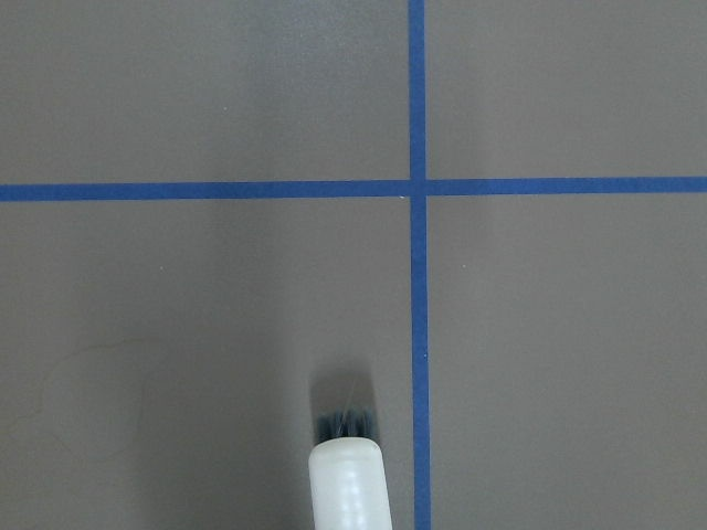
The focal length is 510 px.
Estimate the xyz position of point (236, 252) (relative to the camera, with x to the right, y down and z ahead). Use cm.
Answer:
(-7.1, -0.7, 30.6)

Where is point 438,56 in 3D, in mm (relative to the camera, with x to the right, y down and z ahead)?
(50, -125, 309)

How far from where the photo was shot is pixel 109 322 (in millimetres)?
304

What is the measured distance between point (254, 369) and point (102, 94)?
187 mm

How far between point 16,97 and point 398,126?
22.7 cm

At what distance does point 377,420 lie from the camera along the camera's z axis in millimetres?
310

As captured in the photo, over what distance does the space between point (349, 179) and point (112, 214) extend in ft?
0.468

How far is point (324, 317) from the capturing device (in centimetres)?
30.8

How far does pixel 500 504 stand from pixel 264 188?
24.0cm

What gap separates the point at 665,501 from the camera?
0.316m

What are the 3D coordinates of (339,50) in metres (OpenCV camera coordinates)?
(-0.009, -0.128, 0.307)

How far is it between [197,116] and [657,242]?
0.953ft

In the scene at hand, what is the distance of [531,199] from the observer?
0.312 m

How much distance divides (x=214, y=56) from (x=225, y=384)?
0.644 ft

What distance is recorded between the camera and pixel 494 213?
12.24 inches

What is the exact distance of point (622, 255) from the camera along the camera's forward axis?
12.36 inches

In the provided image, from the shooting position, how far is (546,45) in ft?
1.021

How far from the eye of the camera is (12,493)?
302mm
